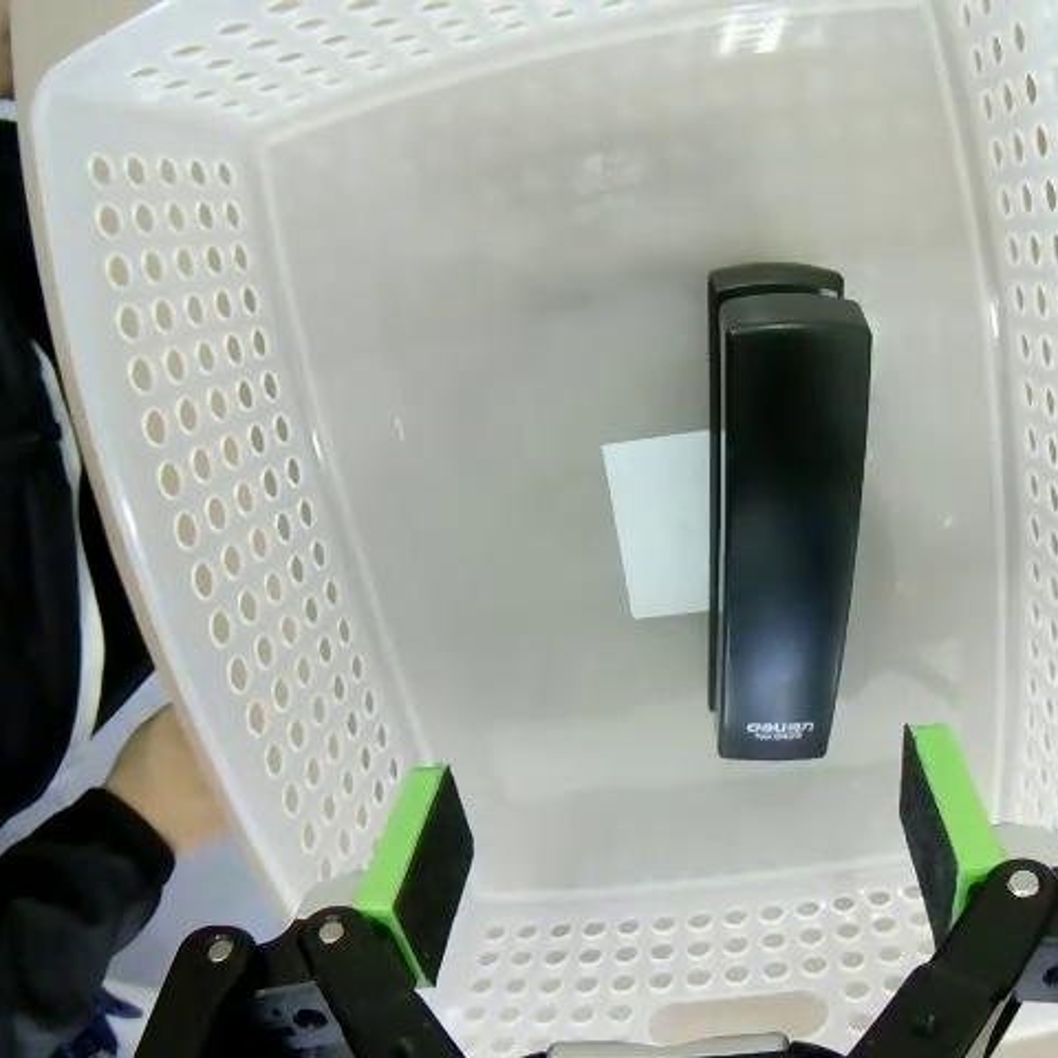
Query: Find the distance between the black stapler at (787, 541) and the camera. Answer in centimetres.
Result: Approx. 16.2 cm
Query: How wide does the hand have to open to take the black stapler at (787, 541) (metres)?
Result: Approx. 0.031 m
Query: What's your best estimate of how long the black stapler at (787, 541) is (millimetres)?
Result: Approx. 119 mm
